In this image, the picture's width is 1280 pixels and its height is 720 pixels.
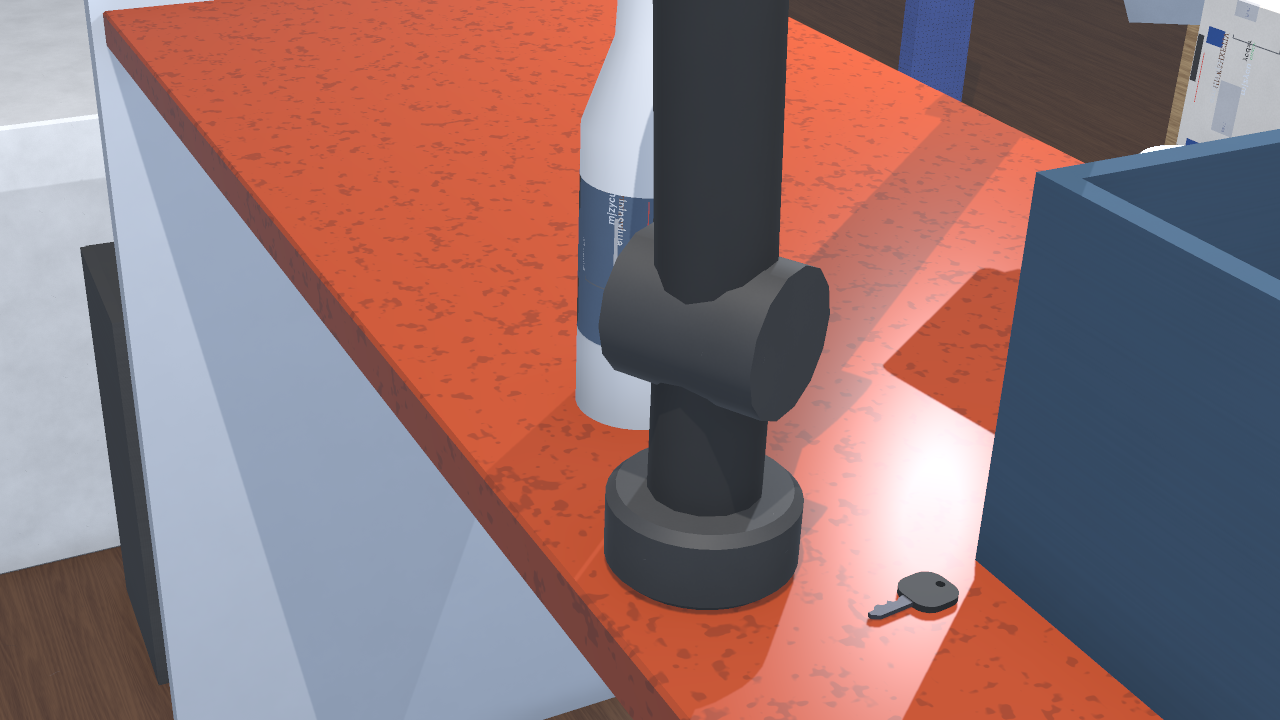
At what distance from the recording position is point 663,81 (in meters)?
0.555

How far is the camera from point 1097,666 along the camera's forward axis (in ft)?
2.018

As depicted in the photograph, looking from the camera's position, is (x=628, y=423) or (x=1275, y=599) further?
(x=628, y=423)

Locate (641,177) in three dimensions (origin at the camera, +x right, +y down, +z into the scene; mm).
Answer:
(1, -78, 700)

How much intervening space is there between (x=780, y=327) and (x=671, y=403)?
5.4cm

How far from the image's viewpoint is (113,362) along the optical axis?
1.753 meters

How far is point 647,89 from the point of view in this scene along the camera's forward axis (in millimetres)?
690

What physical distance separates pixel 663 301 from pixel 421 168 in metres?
0.476

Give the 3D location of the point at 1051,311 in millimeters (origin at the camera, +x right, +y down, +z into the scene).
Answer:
(151, -18, 602)

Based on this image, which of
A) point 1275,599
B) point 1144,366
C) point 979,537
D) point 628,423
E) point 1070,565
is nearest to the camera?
point 1275,599

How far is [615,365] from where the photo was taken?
625 millimetres

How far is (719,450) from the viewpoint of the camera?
61.9cm

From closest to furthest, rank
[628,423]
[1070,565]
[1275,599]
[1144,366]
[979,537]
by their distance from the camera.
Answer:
[1275,599] < [1144,366] < [1070,565] < [979,537] < [628,423]

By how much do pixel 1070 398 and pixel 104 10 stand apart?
0.969 metres

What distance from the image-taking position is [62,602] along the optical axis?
2056 mm

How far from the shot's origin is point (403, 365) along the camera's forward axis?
806 millimetres

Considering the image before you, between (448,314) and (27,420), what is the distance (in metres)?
1.344

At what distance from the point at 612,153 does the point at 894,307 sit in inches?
9.58

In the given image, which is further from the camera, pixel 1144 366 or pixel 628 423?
pixel 628 423

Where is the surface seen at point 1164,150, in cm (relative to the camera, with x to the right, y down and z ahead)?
(19.8, -7.9, 62.0)

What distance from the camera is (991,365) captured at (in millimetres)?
827

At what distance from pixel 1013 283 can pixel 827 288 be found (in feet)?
1.081
